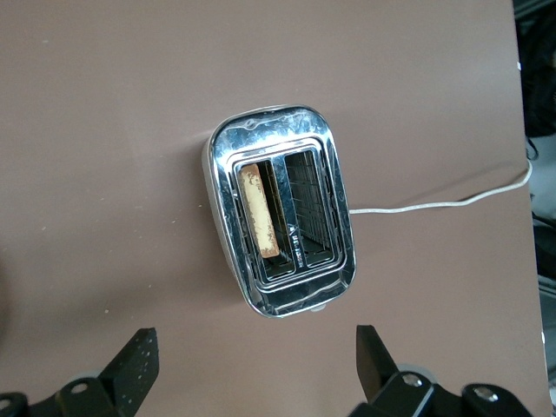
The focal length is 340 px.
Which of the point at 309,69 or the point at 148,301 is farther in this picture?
the point at 309,69

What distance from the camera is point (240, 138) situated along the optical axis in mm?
370

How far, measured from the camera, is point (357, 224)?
0.624 m

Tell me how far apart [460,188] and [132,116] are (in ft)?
2.037

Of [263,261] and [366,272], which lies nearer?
[263,261]

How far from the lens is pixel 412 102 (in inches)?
24.78

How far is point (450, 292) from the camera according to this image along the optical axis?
2.296 feet

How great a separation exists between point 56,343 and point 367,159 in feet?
1.939

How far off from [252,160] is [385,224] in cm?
36.0

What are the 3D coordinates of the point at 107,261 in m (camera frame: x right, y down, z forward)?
(-0.265, 0.080, 0.513)

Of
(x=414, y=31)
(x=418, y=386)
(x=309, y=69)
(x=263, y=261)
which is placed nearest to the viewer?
(x=418, y=386)

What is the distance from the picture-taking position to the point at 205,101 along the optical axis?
1.735ft

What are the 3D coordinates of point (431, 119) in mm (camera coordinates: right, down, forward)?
(291, -174, 644)

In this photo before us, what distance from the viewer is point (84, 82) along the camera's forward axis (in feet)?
1.578

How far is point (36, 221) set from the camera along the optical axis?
482 millimetres

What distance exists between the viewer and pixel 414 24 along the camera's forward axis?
61.4 centimetres
